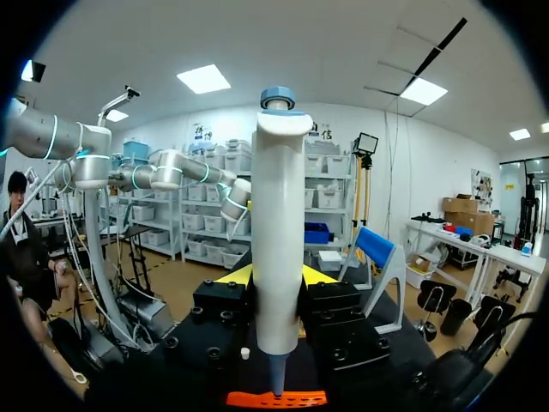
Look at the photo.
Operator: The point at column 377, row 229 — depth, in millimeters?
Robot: I'd estimate 2560 mm.
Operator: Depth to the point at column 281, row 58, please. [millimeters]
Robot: Close to 1578 mm.
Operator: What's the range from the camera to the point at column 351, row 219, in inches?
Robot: That's 80.7 in.
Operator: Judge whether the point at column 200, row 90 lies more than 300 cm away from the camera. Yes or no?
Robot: No.
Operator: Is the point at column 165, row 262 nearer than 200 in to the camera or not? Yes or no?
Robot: Yes.
